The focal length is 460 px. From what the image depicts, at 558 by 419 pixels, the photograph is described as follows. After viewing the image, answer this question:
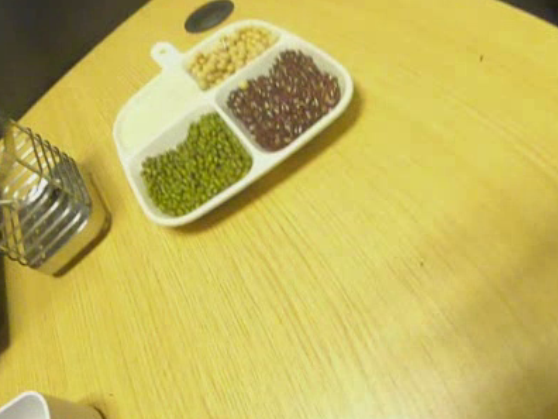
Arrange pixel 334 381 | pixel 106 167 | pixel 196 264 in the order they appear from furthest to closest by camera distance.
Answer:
1. pixel 106 167
2. pixel 196 264
3. pixel 334 381

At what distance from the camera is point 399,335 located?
0.182 metres

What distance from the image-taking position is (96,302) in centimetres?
26.3

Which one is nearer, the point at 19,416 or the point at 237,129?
the point at 19,416

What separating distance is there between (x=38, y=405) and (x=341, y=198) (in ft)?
0.654

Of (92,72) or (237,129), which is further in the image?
(92,72)

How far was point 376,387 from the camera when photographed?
0.173 m

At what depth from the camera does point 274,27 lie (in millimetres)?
310

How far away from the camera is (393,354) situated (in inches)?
7.00

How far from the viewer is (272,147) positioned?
252mm

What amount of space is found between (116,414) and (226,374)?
71mm

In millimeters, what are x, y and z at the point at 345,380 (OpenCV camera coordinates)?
(33, 77, 179)

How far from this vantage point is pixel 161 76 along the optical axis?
0.326 meters

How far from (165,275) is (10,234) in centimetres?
12.2

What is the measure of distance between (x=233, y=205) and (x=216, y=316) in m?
0.073

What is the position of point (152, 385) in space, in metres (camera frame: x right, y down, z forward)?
(-0.061, 0.104, 0.212)

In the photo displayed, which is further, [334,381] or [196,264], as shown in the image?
[196,264]

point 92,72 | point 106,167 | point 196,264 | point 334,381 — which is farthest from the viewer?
point 92,72

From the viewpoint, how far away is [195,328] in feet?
0.731

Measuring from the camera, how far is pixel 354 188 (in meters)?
0.231

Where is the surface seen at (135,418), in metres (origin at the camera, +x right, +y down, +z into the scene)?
(-0.067, 0.123, 0.203)

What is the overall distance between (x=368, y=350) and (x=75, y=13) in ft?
1.554

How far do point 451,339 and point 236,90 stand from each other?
0.674 ft
